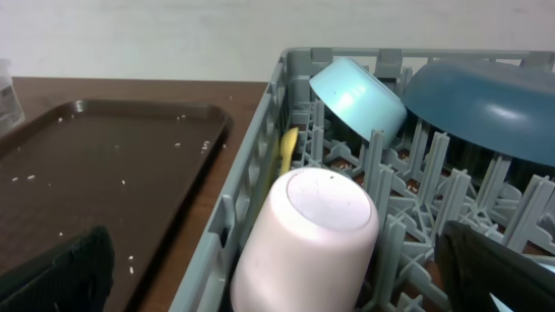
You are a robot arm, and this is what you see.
Input: Estimate the distance from the camera to the brown tray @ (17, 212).
Output: 34.6 cm
Input: How far are you from the bowl @ (363, 102)? Measure from the fingertips.
Output: 26.2 cm
Input: With respect to the gripper, is the brown tray located on the left or on the right?
Output: Left
